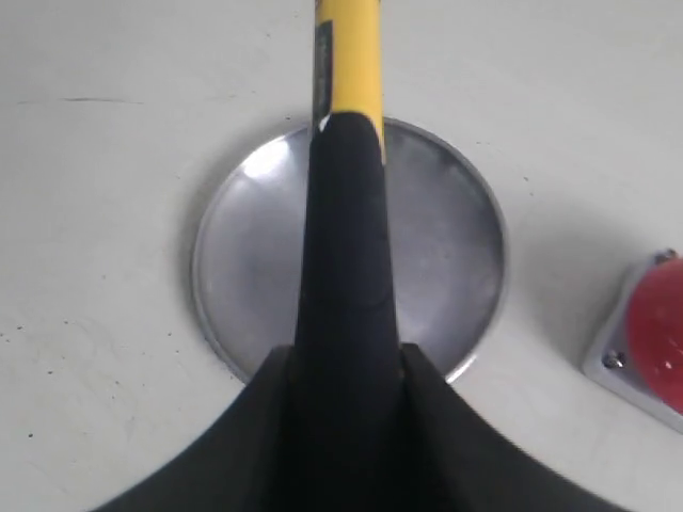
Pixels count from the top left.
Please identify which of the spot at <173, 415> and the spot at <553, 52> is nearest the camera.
The spot at <173, 415>
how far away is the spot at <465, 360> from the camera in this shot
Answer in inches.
~12.6 inches
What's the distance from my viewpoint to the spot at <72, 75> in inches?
~17.0 inches
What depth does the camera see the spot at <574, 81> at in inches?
~15.6 inches
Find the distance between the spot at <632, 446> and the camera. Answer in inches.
~11.9 inches
